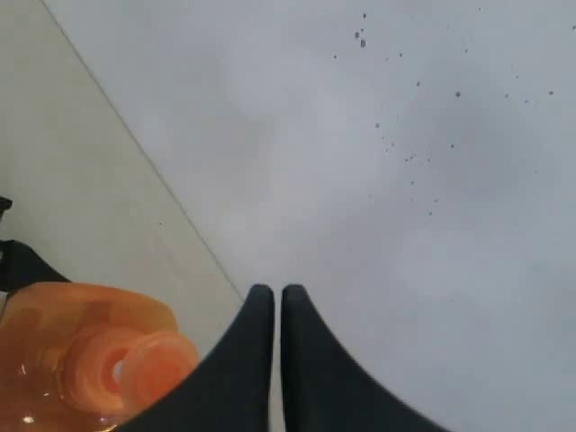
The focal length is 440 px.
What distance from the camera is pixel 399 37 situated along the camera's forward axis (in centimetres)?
32.9

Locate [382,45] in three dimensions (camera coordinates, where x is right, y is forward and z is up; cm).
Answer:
(7.2, 33.8, 11.5)

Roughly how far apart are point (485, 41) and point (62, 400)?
0.311 m

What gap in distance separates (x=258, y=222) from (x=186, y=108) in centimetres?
14.4

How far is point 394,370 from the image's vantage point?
1.445 ft

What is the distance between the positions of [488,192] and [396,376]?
22.0cm

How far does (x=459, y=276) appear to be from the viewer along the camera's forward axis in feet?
1.177

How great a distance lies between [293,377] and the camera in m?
0.078

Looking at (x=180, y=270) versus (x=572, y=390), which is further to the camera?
(x=180, y=270)

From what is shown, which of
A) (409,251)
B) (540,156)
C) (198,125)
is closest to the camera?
(540,156)

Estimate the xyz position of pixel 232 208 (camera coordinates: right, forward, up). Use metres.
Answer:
(-0.060, 0.488, -0.012)

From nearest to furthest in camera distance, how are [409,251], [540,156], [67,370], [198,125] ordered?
[67,370] → [540,156] → [409,251] → [198,125]

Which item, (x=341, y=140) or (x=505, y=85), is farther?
(x=341, y=140)

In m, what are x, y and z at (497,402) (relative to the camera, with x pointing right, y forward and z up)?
(0.178, 0.378, -0.173)

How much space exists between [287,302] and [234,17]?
36.1cm

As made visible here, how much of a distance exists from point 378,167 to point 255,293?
27.6 centimetres

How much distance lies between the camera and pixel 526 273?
1.066 feet

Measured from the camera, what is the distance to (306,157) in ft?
1.337

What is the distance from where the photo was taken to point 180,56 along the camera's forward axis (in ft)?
1.489

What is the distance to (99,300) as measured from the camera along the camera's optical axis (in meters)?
0.197

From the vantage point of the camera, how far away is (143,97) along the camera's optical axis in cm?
50.5

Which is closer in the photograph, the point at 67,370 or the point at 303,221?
the point at 67,370

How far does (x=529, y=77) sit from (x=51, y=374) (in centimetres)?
31.0
